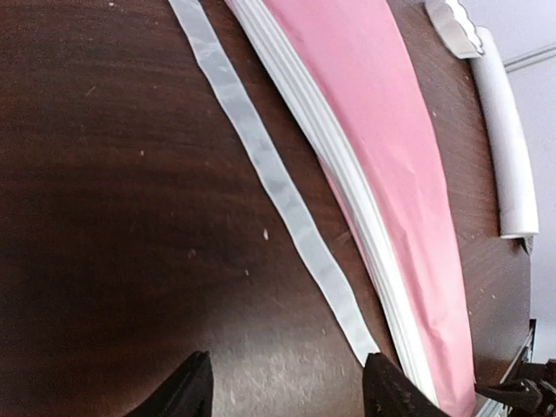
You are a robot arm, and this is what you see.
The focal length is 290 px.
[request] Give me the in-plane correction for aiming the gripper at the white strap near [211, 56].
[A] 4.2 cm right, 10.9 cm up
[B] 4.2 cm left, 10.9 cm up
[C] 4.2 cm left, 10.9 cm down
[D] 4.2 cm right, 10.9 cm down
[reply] [B]
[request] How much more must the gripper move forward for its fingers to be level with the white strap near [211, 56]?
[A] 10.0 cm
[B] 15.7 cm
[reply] [A]
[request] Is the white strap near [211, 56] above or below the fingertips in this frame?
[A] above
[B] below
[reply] [A]
